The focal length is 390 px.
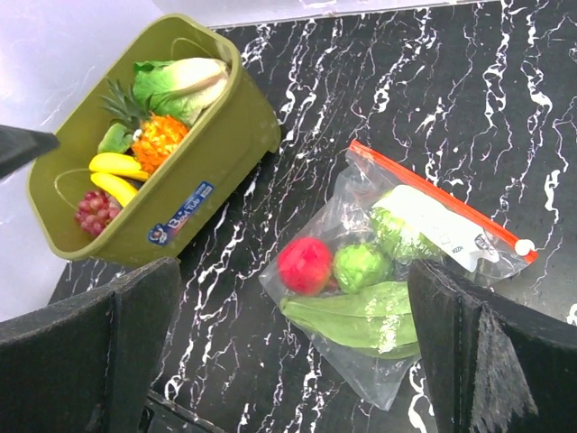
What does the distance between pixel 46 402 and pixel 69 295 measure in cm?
80.0

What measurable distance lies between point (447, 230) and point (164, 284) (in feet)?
1.09

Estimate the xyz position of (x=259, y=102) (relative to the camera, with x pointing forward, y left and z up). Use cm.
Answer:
(57.4, 4.1, 16.6)

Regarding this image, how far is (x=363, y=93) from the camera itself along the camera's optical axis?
61.8 centimetres

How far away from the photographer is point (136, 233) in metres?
0.55

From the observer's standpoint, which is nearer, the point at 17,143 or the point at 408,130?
the point at 17,143

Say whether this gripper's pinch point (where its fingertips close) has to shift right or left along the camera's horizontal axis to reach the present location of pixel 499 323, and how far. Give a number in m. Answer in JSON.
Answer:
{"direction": "right", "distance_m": 0.042}

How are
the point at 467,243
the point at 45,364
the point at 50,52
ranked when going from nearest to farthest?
the point at 45,364
the point at 467,243
the point at 50,52

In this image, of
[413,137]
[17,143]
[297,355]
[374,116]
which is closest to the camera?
[17,143]

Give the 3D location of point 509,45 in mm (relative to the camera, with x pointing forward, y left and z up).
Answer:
(526, -311, 240)

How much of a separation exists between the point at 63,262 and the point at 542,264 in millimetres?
838

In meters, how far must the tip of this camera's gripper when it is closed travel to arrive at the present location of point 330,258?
0.34

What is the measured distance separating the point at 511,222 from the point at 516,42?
0.879 ft

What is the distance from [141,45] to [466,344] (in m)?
0.71

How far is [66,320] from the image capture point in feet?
0.28

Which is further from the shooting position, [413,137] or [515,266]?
[413,137]

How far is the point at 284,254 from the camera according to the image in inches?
19.77

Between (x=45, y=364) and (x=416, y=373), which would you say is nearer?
(x=45, y=364)

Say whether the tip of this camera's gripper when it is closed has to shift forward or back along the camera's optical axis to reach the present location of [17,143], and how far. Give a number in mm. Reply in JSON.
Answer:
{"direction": "forward", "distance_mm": 168}

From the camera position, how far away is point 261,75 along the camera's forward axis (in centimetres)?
74.6

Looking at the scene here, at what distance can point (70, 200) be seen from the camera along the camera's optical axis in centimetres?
67.3

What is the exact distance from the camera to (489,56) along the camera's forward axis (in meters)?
0.54

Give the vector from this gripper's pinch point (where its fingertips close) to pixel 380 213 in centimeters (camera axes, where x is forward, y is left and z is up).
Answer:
(28.5, -10.1, 2.2)

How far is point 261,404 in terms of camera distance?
51.1 centimetres

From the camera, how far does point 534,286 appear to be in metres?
0.41

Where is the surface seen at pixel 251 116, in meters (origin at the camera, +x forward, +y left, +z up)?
(0.570, 0.052, 0.144)

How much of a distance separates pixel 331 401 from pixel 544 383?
0.46m
